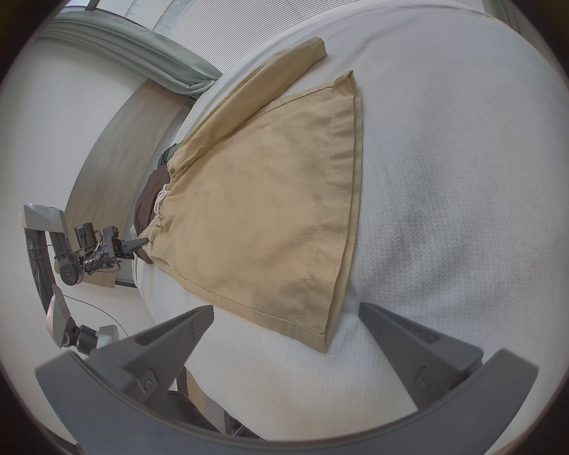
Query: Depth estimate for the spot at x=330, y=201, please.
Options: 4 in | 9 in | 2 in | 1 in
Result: 4 in
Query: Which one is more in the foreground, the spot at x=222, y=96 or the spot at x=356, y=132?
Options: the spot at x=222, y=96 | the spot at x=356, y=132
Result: the spot at x=356, y=132
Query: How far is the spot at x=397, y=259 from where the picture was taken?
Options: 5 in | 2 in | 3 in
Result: 3 in
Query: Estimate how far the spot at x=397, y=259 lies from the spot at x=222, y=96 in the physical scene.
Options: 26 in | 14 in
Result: 26 in
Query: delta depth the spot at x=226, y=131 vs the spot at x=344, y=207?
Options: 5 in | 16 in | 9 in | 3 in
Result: 5 in
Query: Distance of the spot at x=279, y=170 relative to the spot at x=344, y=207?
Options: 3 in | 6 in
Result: 3 in
